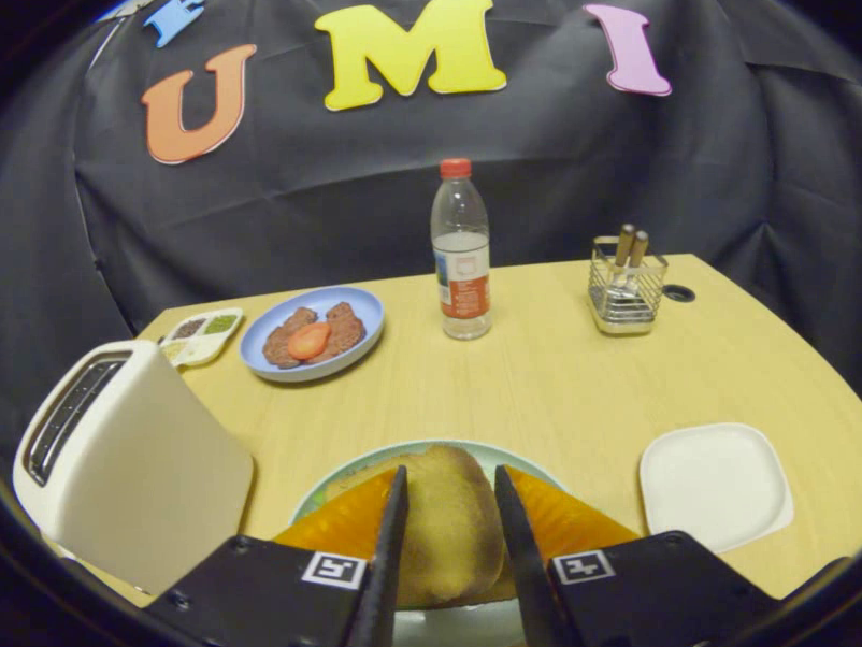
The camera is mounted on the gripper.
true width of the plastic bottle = 58 mm
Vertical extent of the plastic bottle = 228 mm
